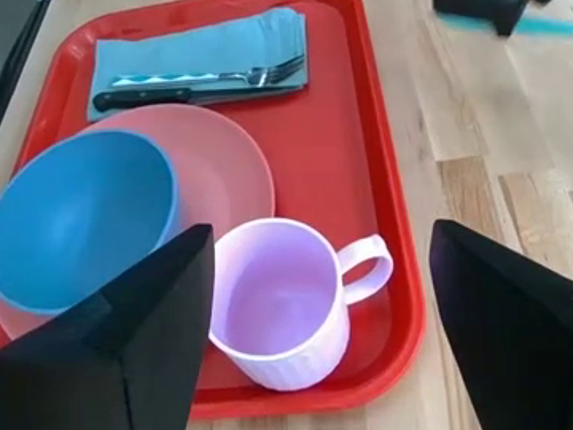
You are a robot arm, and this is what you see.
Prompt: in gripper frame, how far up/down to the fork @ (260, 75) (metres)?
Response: The gripper's vertical error to the fork @ (260, 75), expressed in its own frame, is 0.053 metres down.

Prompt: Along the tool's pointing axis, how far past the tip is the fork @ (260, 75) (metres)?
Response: 0.414 metres ahead.

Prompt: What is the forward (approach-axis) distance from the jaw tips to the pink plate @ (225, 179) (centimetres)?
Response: Still 31.7 centimetres.

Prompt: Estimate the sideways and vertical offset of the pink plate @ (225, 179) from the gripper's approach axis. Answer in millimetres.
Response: It's 53 millimetres to the left and 123 millimetres down in the gripper's frame.

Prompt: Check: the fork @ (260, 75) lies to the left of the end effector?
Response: yes

